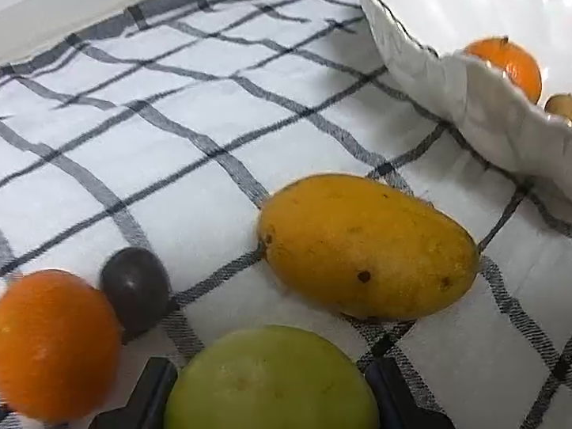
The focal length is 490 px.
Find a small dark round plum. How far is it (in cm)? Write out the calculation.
Pixel: (133, 276)
Edges: (117, 253), (157, 321)
Span in the image = √((157 - 117)² + (321 - 253)²) = 79 px
Actual span ≈ 2.7 cm
Distance from the camera = focal length × actual span / span in the image = 490 × 2.7 / 79 = 16.7 cm
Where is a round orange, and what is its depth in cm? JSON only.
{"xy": [54, 334], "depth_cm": 12.5}
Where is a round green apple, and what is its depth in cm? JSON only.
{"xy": [269, 416], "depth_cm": 8.5}
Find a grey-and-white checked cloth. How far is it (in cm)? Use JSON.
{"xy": [155, 130], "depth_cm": 24.4}
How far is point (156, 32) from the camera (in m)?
0.323
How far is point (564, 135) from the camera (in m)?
0.141
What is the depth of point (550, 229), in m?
0.186
